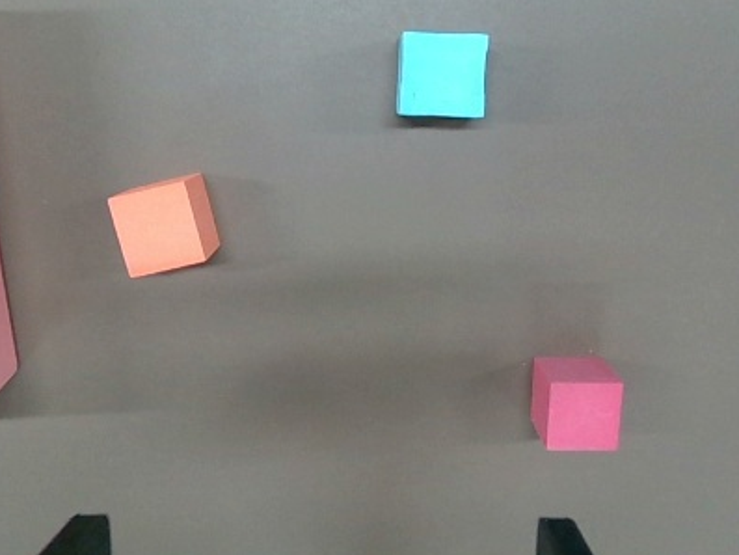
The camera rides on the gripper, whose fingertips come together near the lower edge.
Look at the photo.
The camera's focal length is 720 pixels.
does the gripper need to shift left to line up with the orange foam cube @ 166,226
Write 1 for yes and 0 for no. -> 1
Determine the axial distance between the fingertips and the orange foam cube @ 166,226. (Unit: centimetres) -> 37.9
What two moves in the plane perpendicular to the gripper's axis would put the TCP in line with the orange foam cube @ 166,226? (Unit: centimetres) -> left 14.4, up 5.5
